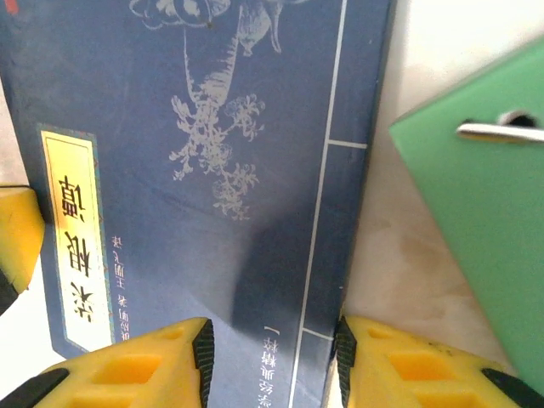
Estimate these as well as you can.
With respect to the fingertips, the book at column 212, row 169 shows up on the left side of the frame.
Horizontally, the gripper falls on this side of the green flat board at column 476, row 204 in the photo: left
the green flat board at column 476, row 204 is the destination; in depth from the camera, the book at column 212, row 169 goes closer
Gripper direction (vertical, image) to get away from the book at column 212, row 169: down.
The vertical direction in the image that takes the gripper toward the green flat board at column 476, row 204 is up.
